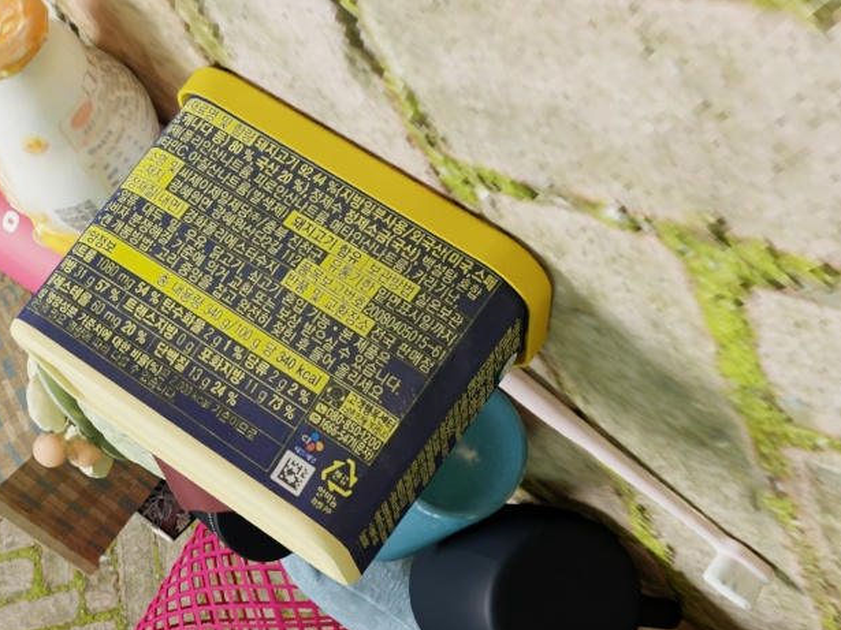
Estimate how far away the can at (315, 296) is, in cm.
39.9
